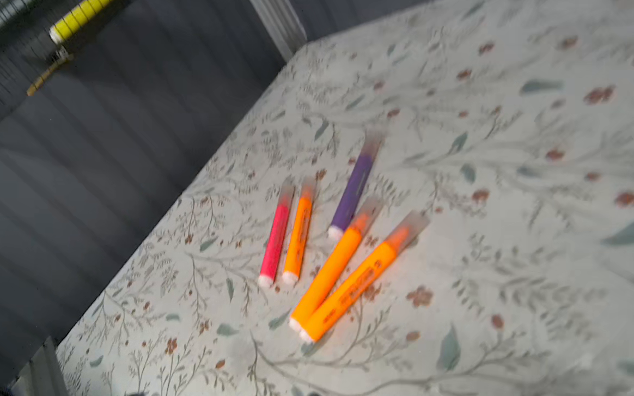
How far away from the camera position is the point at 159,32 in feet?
2.02

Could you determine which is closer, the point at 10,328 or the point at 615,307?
the point at 615,307

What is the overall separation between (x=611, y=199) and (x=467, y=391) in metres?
0.14

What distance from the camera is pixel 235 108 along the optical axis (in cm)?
73.8

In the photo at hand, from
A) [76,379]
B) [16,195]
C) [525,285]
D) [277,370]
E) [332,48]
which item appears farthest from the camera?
[332,48]

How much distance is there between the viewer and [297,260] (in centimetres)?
35.7

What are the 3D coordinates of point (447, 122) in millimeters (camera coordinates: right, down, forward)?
(120, -69, 401)

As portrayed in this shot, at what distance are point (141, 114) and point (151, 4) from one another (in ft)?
0.59

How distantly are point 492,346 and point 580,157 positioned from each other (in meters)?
0.15

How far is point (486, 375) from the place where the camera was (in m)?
0.23

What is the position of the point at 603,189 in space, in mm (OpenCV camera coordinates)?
(173, -4, 283)

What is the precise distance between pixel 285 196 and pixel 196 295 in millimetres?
152

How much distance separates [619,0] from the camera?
1.310 feet

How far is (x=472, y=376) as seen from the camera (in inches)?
9.34

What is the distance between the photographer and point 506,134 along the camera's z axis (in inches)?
13.91

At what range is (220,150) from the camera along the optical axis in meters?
0.66

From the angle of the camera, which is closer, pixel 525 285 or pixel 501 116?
pixel 525 285

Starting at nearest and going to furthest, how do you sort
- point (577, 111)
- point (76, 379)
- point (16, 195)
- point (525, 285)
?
point (525, 285)
point (577, 111)
point (76, 379)
point (16, 195)

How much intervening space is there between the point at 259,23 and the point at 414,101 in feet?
1.50

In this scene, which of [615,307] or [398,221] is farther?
[398,221]

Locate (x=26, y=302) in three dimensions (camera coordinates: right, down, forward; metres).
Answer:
(-0.459, 0.155, 0.486)

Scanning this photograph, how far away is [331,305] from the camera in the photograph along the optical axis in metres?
0.30

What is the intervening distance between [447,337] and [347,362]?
0.223ft
